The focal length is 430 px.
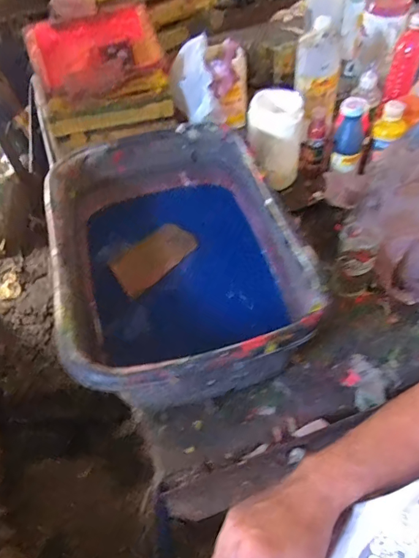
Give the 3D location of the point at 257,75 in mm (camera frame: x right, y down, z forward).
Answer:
(129, -506, 1220)

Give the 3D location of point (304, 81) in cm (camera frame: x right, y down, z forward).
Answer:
(18.5, -36.5, 89.9)

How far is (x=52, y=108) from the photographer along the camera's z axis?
3.053ft

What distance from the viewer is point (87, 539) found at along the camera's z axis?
131.1 cm

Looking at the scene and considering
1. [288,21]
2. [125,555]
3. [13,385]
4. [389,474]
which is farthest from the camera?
[13,385]

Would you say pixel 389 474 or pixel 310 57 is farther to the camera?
pixel 310 57

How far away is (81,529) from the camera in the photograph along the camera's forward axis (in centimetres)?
132.0

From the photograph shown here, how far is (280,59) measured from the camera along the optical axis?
113.7 centimetres

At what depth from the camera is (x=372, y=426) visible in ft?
1.286

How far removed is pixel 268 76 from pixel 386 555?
1167mm

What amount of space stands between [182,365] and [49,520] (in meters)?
1.219

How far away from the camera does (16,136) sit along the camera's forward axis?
191.5 centimetres

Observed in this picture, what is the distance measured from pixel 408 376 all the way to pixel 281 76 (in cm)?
85.3

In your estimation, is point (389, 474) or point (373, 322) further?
point (373, 322)

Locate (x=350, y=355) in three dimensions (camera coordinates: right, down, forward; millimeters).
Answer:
(211, 120, 615)

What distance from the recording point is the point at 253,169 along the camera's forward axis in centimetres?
68.4

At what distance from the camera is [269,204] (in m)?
0.641

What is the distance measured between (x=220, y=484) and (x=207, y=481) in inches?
0.65

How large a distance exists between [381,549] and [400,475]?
10.9 cm

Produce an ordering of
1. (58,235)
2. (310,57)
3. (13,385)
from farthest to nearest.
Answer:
(13,385) → (310,57) → (58,235)

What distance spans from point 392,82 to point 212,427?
79.1 cm

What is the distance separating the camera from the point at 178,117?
0.976 metres
